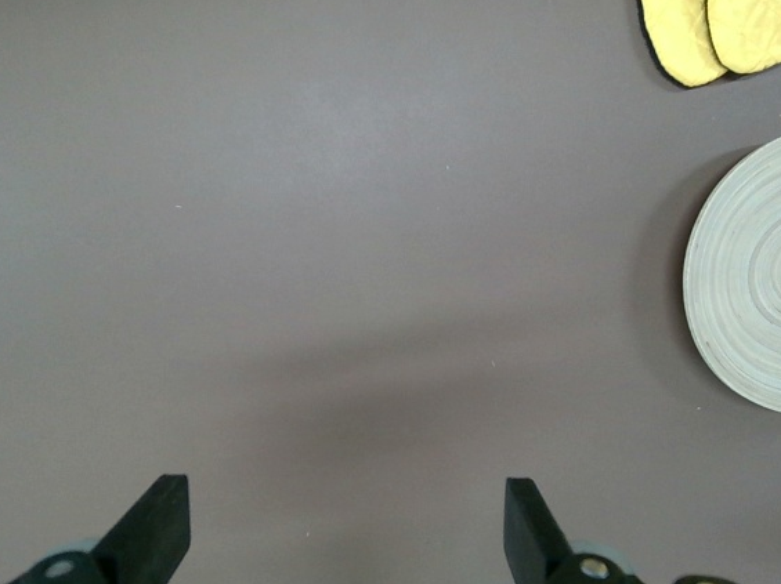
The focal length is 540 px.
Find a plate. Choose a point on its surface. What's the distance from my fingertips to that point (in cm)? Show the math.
Where the fingertips would meet: pixel (349, 488), depth ~ 16.4 cm
Plate: pixel (752, 269), depth ~ 55.2 cm
Ahead = object depth - fingertip depth = 55.2 - 16.4 = 38.8 cm
Right of the fingertips ~ 39.5 cm
Down from the fingertips ~ -7.9 cm
Straight-line distance = sqrt(ahead**2 + right**2 + down**2) = sqrt(38.8**2 + 39.5**2 + (-7.9)**2) = 55.9 cm
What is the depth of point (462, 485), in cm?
59.1
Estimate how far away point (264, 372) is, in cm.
57.1
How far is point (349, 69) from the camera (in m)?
0.53
